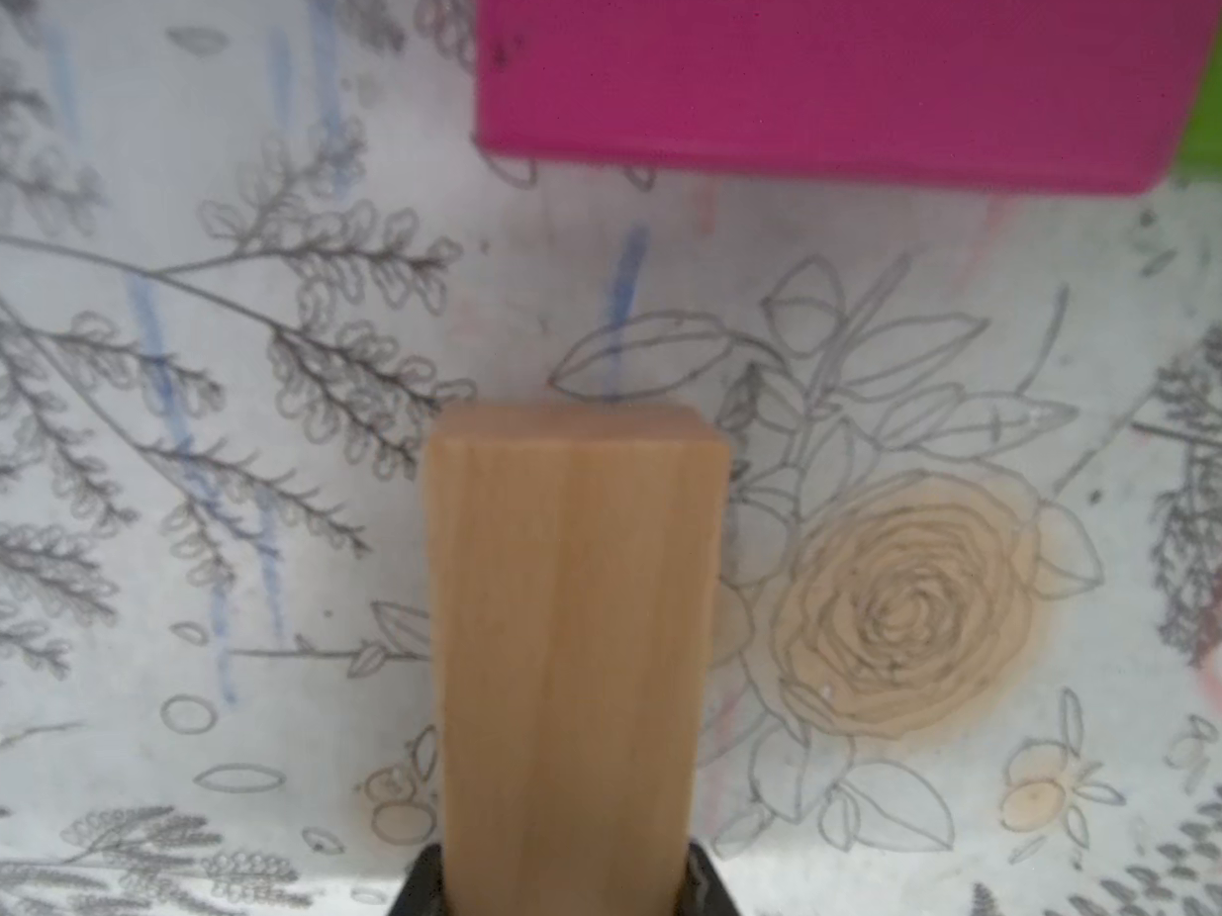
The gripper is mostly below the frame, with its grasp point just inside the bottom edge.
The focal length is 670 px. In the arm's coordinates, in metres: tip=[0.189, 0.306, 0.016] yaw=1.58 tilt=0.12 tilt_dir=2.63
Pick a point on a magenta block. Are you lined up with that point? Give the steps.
Magenta block: at (834, 42)
Where the gripper would land: (566, 880)
Error right in the image ≈ 0.020 m
Error up in the image ≈ 0.094 m
Image right, in the arm's axes = (cos(yaw), sin(yaw)) = (cos(1.58), sin(1.58)) = (-0.009, 1.000)
Image up, in the arm's axes = (-sin(yaw), cos(yaw)) = (-1.000, -0.009)
Move = error right × image right + error up × image up = 0.020 × (-0.009, 1.000) + 0.094 × (-1.000, -0.009) = (-0.094, 0.019) m
Goal = tip + move = (0.189, 0.306) + (-0.094, 0.019) = (0.095, 0.325) m
Length of the move = √((-0.094)² + 0.019²) = 0.096 m
Lined up (within 0.02 m)? 0.096 ≥ 0.02, so no
